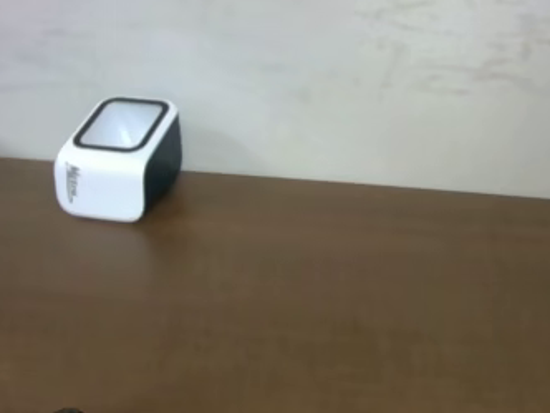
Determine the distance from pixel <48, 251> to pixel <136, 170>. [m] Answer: 0.10 meters
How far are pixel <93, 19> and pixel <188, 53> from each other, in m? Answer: 0.10 meters
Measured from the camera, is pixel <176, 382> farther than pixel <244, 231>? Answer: No
